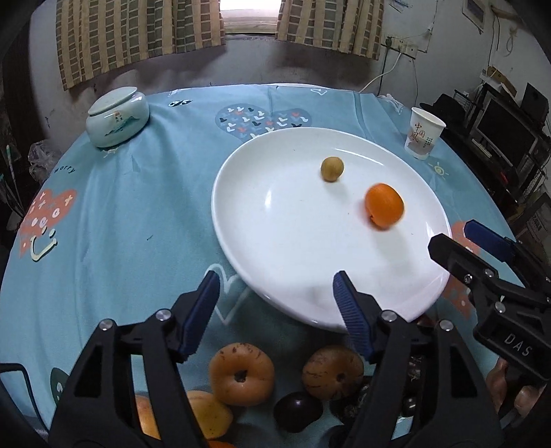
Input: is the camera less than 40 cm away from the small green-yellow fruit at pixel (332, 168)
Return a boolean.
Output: true
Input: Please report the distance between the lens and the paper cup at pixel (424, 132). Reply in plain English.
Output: The paper cup at pixel (424, 132) appears at a camera distance of 28 cm.
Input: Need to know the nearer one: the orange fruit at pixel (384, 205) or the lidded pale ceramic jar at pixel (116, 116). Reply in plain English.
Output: Of the orange fruit at pixel (384, 205) and the lidded pale ceramic jar at pixel (116, 116), the shallower in depth is the orange fruit.
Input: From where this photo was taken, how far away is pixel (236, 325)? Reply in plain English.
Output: The depth of pixel (236, 325) is 14 cm.
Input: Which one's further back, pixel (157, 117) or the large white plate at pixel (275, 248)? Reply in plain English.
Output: Of the pair pixel (157, 117) and the large white plate at pixel (275, 248), the one farther out is pixel (157, 117).
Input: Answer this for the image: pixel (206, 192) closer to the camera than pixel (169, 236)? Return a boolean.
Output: false
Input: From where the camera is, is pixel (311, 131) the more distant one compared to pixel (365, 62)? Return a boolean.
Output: false
